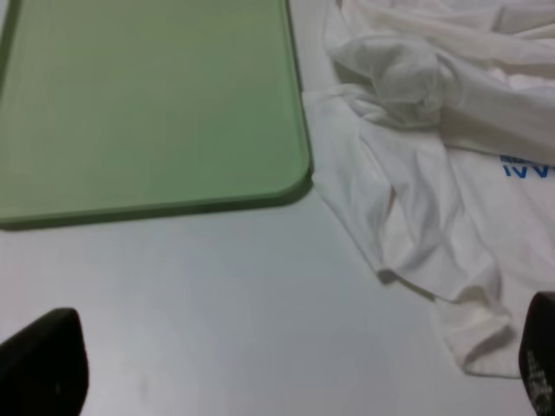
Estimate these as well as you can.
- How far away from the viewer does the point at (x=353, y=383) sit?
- I'd estimate 32.0 centimeters.
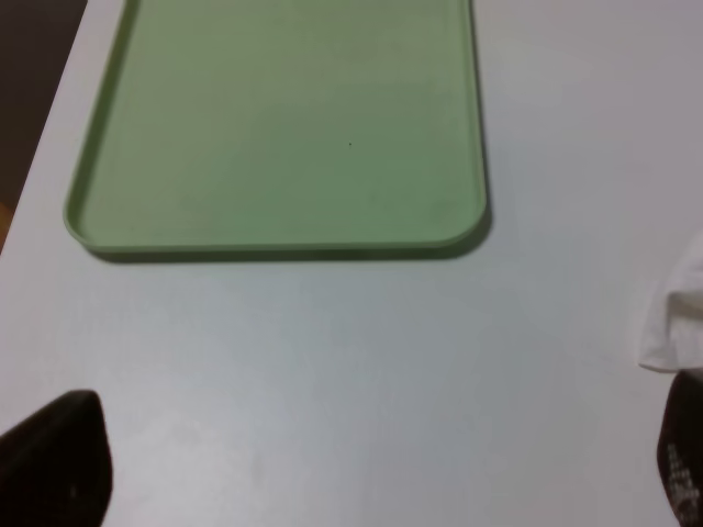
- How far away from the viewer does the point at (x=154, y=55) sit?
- I'd estimate 45.3 centimeters.
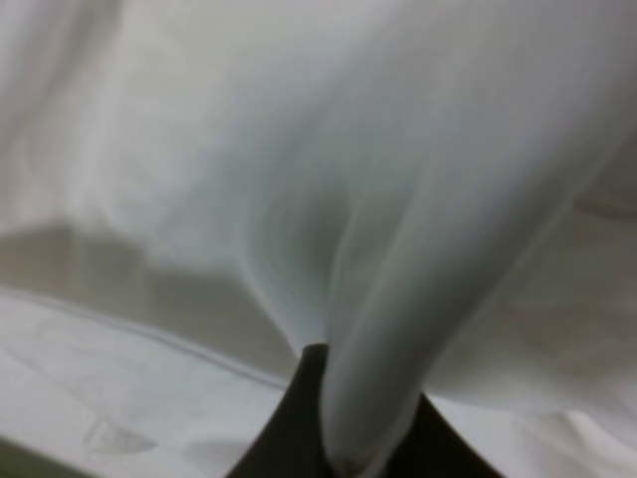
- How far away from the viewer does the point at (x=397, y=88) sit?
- I'd estimate 16.9 centimeters.
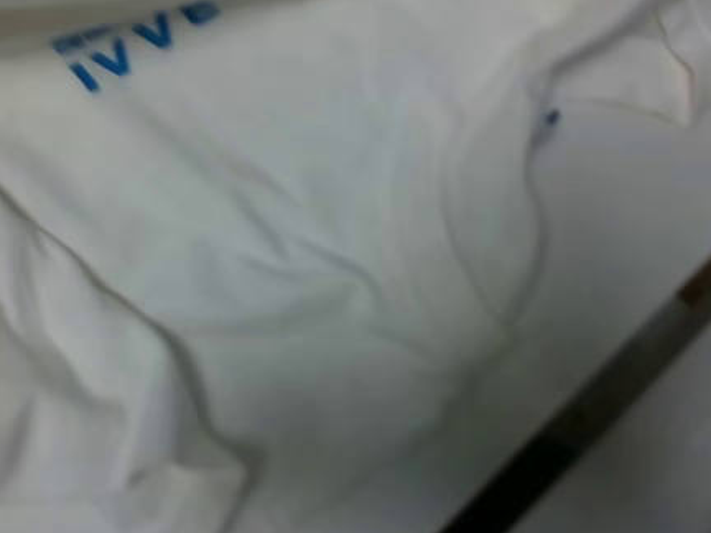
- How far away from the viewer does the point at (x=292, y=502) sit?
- I'd estimate 32.9 centimeters.
